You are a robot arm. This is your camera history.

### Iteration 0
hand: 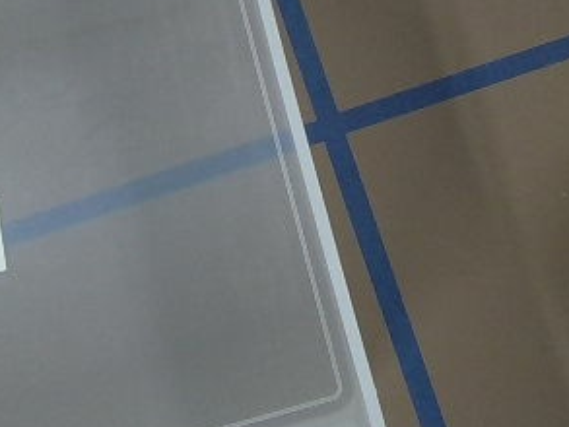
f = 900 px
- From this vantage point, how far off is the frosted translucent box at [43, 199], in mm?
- About 403 mm from the camera.
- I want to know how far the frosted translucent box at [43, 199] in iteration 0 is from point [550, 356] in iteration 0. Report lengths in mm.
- 226 mm

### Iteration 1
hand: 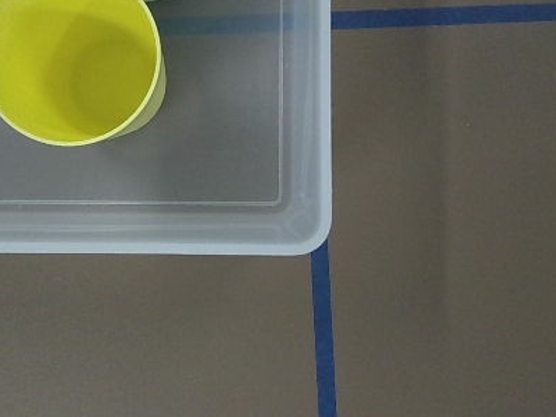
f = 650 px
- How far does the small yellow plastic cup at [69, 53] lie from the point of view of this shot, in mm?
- The camera is 339 mm from the small yellow plastic cup at [69, 53].
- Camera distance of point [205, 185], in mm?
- Around 357 mm.
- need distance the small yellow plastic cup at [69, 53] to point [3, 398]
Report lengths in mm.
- roughly 190 mm
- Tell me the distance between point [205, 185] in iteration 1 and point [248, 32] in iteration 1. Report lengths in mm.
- Around 88 mm, point to point.
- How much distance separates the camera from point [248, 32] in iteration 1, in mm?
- I'd say 355 mm.
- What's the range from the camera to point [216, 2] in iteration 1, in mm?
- Approximately 354 mm.
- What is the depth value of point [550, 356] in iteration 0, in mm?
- Close to 376 mm.
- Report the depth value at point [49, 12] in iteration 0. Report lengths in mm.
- Looks like 410 mm.
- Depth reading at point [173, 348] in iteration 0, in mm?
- It's 392 mm away.
